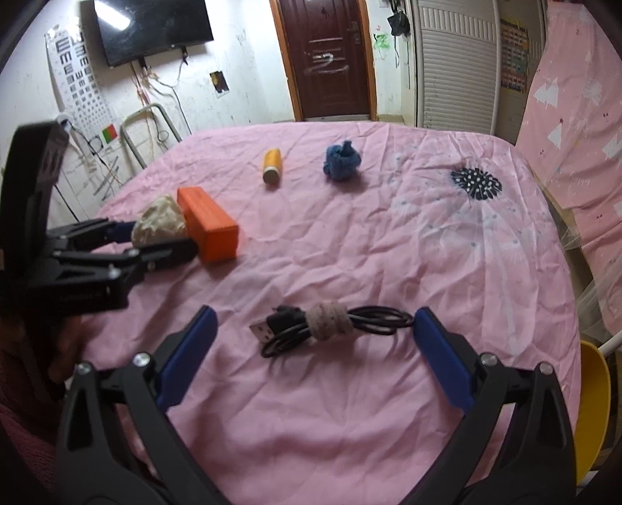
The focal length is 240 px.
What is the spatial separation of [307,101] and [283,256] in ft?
8.67

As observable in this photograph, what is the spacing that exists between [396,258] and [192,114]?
5.275 feet

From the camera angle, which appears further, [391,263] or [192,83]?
[192,83]

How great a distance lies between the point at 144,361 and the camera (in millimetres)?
58

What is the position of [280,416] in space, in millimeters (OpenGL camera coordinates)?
(-16, -76, -86)

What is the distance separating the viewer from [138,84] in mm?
751

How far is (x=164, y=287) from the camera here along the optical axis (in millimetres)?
146

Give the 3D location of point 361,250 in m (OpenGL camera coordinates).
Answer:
(0.028, -0.003, -0.145)

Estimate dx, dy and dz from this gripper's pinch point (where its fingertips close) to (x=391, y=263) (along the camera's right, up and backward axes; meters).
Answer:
(0.043, 0.026, -0.005)

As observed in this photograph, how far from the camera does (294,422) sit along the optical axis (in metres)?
0.08

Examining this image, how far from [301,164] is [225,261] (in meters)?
0.13

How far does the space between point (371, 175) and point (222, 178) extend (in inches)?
6.18

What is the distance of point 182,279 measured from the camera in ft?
0.49

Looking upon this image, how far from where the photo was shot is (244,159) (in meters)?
0.27

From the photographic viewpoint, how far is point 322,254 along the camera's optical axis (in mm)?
148

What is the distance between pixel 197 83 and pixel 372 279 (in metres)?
1.74

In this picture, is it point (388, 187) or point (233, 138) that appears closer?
point (388, 187)

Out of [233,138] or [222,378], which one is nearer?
[222,378]

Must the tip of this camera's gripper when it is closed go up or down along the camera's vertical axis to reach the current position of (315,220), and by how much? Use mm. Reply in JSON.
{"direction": "up", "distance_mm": 54}

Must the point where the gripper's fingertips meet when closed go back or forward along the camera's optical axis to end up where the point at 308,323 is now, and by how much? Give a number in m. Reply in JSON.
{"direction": "back", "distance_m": 0.025}

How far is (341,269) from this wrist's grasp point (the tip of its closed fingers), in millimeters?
28

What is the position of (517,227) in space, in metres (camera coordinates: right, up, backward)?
(0.154, 0.014, -0.134)

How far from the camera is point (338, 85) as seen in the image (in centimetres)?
209.2

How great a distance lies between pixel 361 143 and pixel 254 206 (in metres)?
0.14

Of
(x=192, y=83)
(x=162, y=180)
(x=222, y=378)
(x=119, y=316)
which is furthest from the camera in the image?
(x=192, y=83)

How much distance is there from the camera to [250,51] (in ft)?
5.77

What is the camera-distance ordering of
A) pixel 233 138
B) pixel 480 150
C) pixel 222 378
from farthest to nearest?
pixel 233 138
pixel 480 150
pixel 222 378
